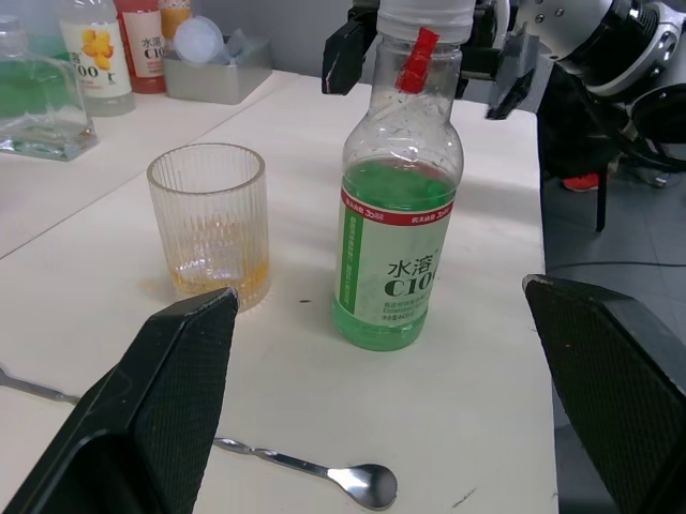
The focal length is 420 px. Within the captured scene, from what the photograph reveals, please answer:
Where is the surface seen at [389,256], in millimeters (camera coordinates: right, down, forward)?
(25, -1, 224)

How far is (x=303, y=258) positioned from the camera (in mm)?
334

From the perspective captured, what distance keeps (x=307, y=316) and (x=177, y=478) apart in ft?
0.72

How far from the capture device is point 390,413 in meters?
0.23

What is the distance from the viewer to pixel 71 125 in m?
0.43

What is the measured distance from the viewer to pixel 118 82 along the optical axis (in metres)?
0.52

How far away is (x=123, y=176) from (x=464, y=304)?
1.144ft

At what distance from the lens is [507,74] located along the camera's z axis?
184mm

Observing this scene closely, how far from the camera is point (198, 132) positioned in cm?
51.3

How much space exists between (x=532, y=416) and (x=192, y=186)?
0.25 metres

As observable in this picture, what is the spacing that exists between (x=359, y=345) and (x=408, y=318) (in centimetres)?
3.7

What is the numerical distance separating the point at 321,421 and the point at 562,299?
169 millimetres

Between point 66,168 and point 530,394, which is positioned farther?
point 66,168

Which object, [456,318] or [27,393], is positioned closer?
[27,393]

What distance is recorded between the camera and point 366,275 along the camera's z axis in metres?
0.24

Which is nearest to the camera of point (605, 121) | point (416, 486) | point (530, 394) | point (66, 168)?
point (416, 486)

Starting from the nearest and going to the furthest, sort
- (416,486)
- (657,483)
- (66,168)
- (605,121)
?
(657,483) → (416,486) → (605,121) → (66,168)

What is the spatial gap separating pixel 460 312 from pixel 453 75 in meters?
0.16

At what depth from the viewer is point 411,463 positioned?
20.7 cm

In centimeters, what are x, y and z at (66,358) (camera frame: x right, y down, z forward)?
(-16.1, 5.9, 24.5)

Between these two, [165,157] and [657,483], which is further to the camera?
[165,157]

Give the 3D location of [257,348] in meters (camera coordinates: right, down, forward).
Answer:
(-0.052, 0.056, 0.261)

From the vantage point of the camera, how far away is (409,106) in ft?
0.64
